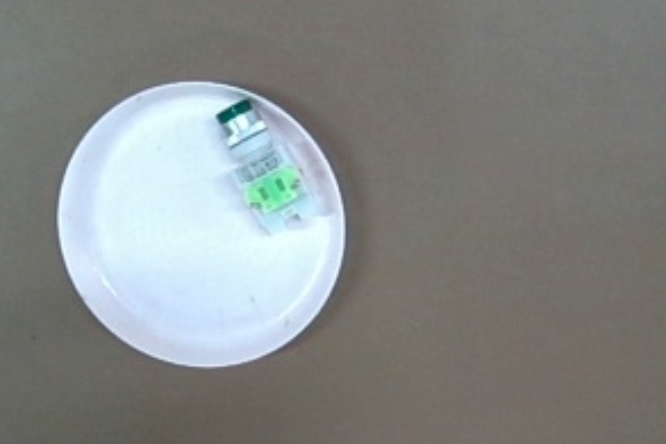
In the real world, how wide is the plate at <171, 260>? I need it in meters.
Somewhere near 0.185 m.
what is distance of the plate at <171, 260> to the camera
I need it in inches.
Close to 23.0 in.
